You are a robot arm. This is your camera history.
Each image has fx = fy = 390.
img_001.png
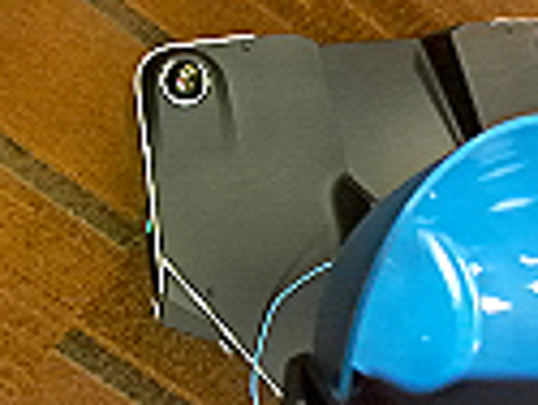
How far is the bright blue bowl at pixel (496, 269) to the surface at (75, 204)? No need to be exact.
I'd say 66cm.
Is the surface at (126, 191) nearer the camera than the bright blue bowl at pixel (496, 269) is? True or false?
False.
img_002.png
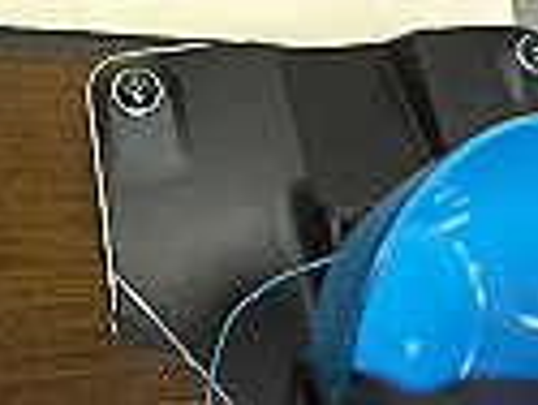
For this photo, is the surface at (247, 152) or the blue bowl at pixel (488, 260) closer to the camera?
Pretty sure it's the blue bowl at pixel (488, 260).
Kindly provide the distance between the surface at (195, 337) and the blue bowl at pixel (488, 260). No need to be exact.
Roughly 28cm.
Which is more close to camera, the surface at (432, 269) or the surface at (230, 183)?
Looks like the surface at (432, 269).
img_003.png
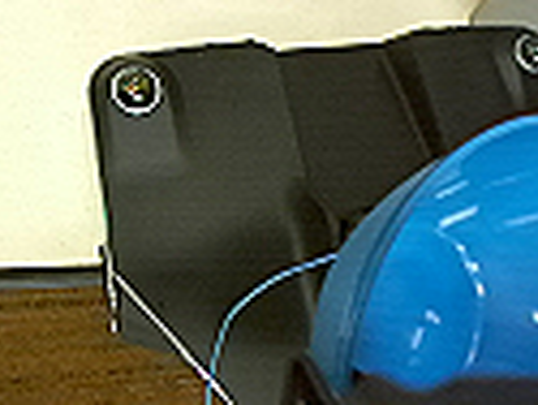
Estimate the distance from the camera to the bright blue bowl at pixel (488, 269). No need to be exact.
Close to 19cm.
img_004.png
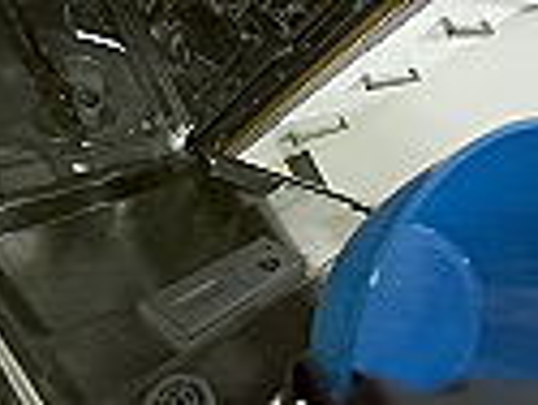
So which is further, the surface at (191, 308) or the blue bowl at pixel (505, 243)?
The surface at (191, 308) is farther.
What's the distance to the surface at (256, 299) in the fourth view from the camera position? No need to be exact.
41cm from the camera.
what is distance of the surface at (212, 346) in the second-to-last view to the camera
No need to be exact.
Maybe 38cm.
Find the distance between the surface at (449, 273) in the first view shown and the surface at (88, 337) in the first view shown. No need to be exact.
Approximately 67cm.
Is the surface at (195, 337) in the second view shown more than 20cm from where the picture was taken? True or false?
True.
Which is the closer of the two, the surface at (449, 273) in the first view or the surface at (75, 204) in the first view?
The closer one is the surface at (449, 273) in the first view.
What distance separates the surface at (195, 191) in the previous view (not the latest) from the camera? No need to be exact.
That's 42cm.
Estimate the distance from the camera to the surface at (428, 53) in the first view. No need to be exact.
Depth: 56cm.
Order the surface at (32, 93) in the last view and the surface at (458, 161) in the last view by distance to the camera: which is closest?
It's the surface at (458, 161) in the last view.
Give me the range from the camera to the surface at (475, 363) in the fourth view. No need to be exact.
Roughly 22cm.
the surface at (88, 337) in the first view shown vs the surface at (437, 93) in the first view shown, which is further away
The surface at (88, 337) in the first view shown sits farther back.
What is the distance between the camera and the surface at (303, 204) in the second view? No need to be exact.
Roughly 44cm.
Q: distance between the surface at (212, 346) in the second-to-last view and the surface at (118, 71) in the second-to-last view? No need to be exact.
Close to 31cm.
